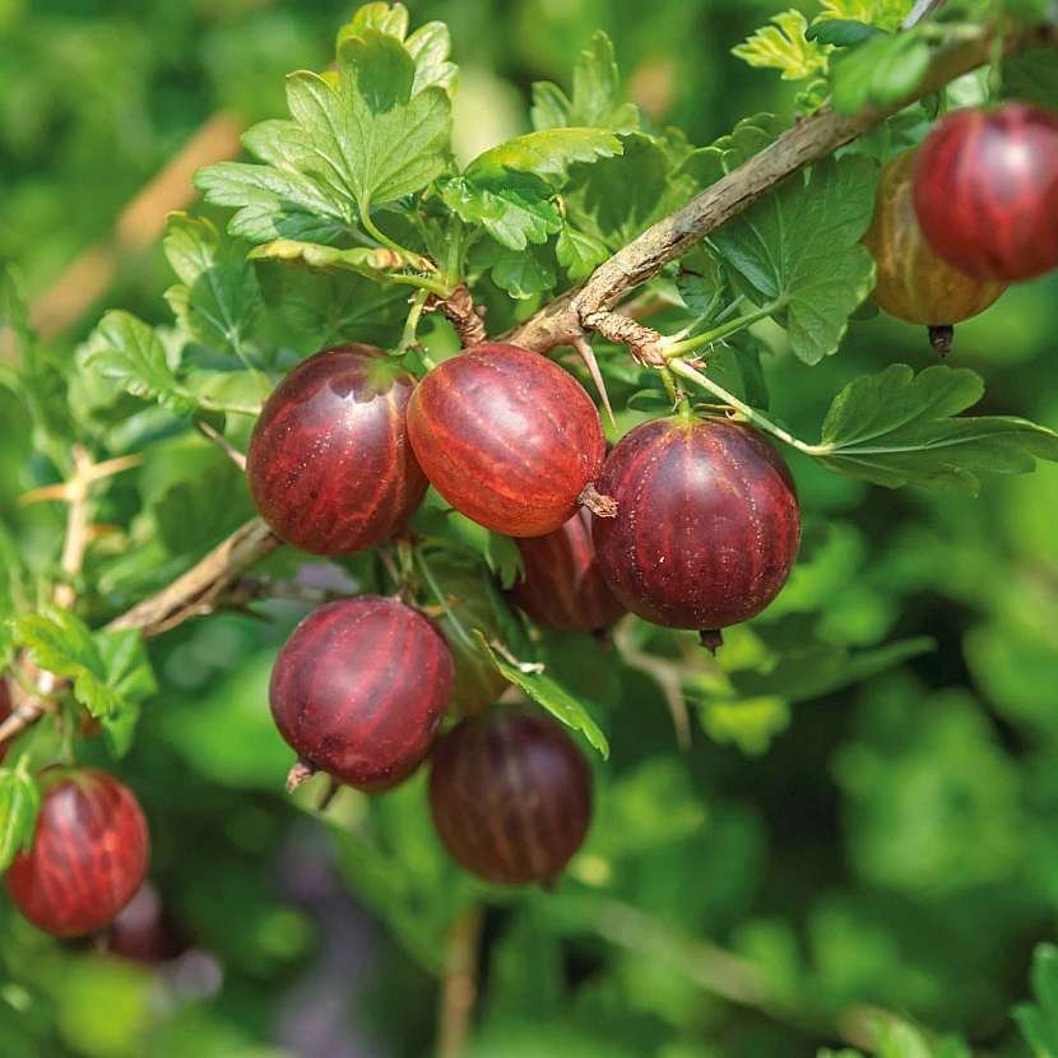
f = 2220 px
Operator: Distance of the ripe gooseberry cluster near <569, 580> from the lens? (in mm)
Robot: 239
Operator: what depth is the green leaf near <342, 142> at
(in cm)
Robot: 21.8
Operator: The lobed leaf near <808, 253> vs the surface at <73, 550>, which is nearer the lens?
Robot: lobed leaf near <808, 253>
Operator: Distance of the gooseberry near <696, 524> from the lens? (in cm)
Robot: 21.2
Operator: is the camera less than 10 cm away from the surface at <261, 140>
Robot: no
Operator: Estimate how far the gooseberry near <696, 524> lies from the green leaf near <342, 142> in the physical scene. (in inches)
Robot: 2.0
